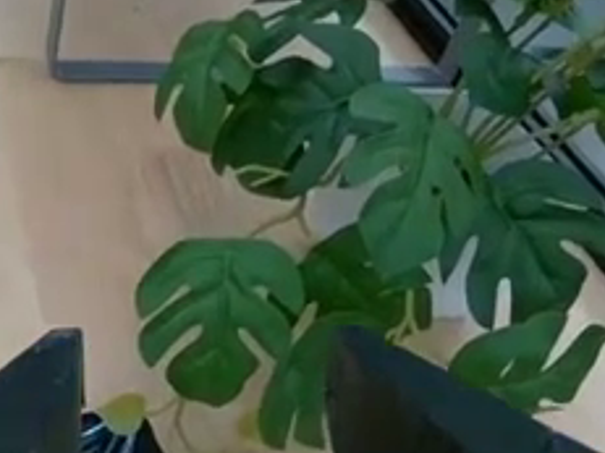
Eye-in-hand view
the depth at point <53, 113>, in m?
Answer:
0.367 metres
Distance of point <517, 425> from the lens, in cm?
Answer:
8.2 centimetres
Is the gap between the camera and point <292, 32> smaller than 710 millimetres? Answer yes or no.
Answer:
yes
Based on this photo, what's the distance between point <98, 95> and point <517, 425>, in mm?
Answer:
335 millimetres
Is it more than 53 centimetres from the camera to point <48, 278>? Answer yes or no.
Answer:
no
